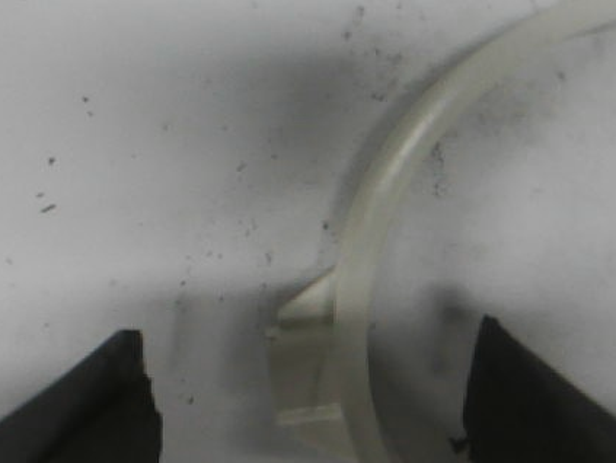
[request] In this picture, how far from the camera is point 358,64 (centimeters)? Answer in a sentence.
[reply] The camera sees point 358,64 at a depth of 14 cm.
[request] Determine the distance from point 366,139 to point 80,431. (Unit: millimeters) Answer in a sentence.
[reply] distance from point 366,139 to point 80,431 is roughly 79 mm
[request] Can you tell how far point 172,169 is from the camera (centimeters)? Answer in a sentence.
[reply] In this image, the depth of point 172,169 is roughly 14 cm.
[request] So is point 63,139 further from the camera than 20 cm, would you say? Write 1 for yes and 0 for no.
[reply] 0
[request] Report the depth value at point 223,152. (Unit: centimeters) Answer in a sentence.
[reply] Measured from the camera, point 223,152 is 14 cm away.
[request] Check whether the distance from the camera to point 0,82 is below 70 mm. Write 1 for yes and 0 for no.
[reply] 0
